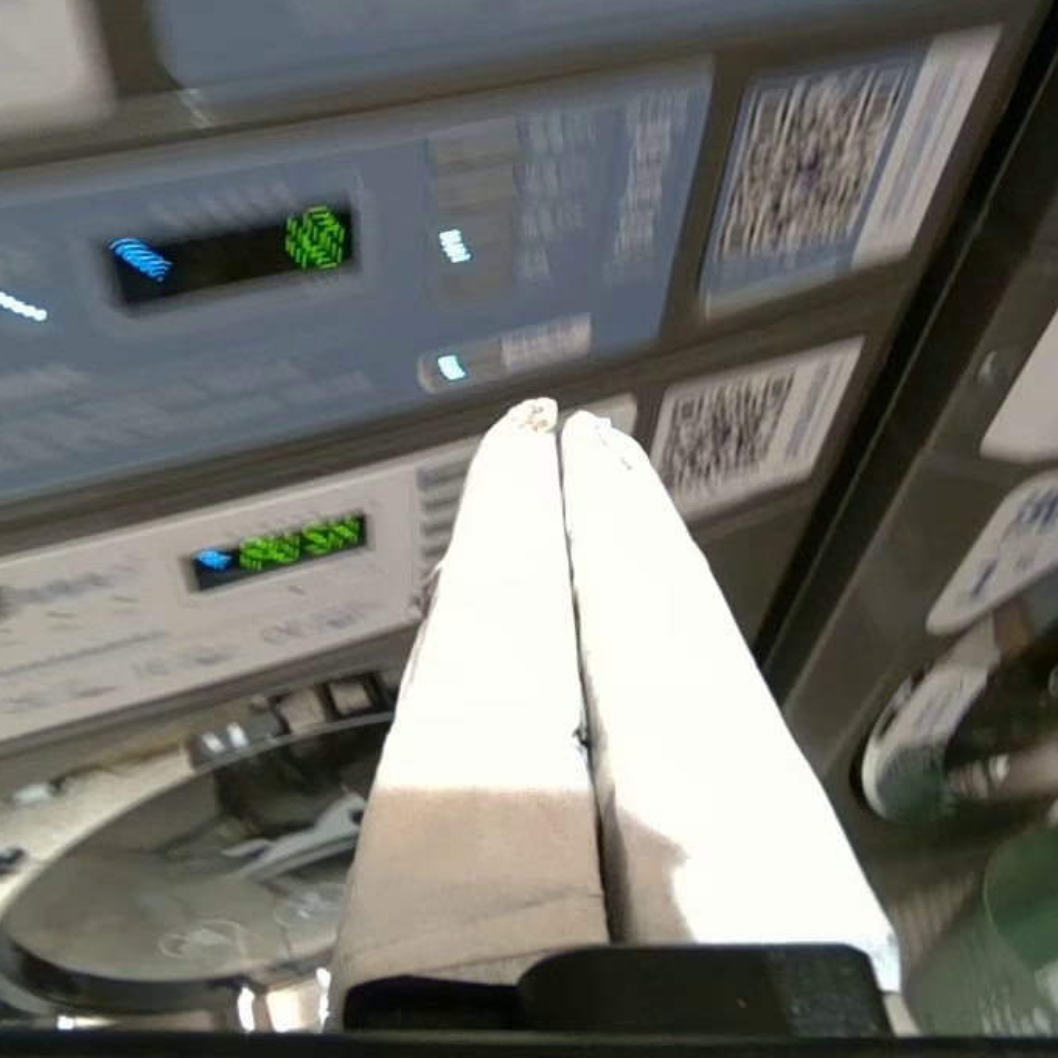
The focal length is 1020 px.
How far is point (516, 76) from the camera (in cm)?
26.9
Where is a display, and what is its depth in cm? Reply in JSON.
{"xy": [300, 244], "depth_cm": 27.9}
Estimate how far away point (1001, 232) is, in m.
0.45
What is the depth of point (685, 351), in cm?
38.6
